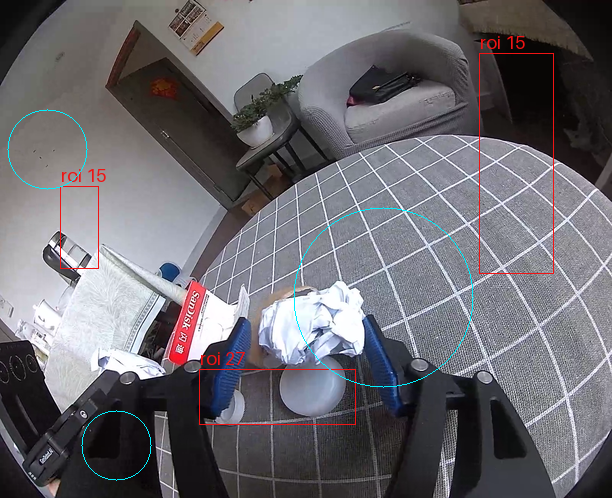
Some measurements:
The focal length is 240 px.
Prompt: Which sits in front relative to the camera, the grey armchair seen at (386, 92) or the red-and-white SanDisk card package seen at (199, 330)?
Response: The red-and-white SanDisk card package.

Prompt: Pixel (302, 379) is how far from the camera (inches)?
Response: 4.8 inches.

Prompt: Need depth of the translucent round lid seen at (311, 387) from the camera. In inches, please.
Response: 4.5 inches.

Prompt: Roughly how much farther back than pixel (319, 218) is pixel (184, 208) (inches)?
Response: 69.5 inches.

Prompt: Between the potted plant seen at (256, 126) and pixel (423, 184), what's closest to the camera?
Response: Pixel (423, 184).

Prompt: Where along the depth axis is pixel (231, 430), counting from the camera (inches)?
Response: 5.2 inches.

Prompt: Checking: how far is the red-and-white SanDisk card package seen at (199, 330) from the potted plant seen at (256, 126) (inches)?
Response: 51.5 inches.

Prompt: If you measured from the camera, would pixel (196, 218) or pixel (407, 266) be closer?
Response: Pixel (407, 266).

